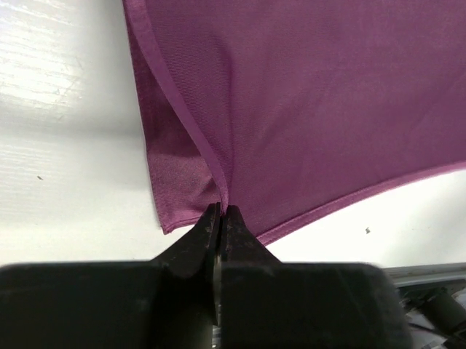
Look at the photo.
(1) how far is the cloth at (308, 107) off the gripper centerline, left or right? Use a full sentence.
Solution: Laterally, the cloth at (308, 107) lies away from the gripper tips by 5.6 centimeters right.
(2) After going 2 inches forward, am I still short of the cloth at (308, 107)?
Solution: Yes.
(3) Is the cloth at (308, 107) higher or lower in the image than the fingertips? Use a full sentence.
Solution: In the image, the cloth at (308, 107) appears higher than the fingertips.
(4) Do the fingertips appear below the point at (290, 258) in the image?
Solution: No.
